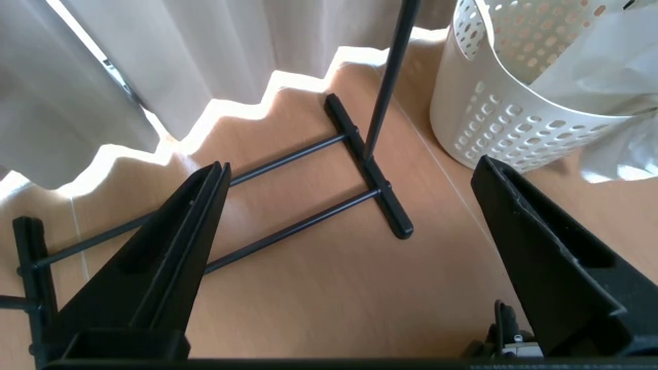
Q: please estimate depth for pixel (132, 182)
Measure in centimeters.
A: 82 centimeters
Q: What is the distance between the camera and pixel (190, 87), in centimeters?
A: 76 centimeters
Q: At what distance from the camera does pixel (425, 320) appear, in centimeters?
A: 70 centimeters
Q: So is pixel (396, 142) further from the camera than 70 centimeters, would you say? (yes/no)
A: yes
